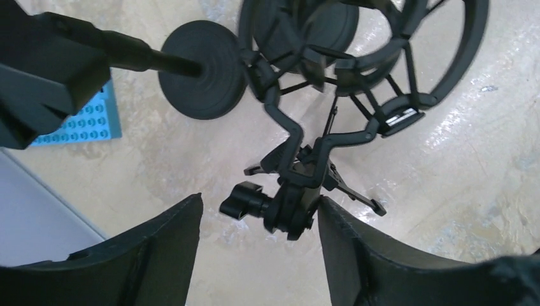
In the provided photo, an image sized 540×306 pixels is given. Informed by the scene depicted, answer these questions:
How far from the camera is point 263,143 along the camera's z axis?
319mm

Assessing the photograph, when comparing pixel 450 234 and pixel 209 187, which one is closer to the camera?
pixel 450 234

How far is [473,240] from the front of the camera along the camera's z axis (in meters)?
0.283

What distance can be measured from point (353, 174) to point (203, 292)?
26.2 centimetres

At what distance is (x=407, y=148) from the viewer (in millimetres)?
283

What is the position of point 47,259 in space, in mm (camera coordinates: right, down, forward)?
(-314, 144, 375)

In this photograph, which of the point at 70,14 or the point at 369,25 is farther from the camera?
the point at 70,14

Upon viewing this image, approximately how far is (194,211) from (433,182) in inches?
9.99

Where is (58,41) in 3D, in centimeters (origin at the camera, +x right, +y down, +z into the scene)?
(-10.1, -5.3, 12.7)

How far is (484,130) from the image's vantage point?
0.864 feet

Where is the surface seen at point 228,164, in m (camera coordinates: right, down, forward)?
(-0.055, 0.011, 0.334)

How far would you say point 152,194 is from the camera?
0.368 meters

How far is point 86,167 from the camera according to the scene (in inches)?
15.25

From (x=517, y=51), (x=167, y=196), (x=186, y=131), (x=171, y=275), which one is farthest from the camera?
(x=167, y=196)

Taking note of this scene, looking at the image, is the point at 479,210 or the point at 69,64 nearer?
the point at 69,64

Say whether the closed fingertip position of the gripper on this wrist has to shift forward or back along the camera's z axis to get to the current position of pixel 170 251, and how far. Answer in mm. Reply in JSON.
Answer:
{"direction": "back", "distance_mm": 47}

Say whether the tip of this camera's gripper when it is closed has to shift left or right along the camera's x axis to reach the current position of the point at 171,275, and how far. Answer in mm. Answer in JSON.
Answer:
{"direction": "left", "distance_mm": 30}

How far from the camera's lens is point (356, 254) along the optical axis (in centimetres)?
8.1

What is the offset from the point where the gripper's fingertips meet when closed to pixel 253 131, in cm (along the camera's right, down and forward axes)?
(-1.7, -5.2, 17.1)

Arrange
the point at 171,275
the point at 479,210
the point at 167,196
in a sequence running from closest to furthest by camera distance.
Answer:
the point at 171,275 < the point at 479,210 < the point at 167,196

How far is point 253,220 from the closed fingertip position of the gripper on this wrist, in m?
0.199

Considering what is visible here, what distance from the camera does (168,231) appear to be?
0.321 ft

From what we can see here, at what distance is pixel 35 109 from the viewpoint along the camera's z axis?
12.0 centimetres

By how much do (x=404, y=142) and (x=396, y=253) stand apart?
0.237 metres

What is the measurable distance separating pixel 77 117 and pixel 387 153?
38.2 centimetres

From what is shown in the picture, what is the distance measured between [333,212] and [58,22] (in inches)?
6.75

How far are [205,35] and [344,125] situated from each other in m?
0.181
